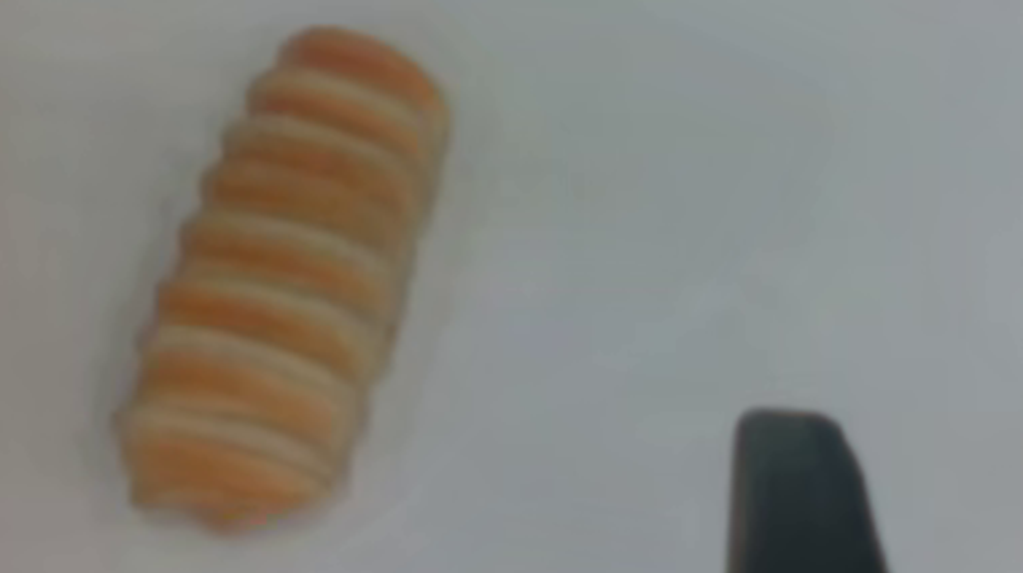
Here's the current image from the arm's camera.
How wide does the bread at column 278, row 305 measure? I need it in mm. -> 61 mm
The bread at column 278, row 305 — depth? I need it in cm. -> 42.5 cm
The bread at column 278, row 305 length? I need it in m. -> 0.141 m
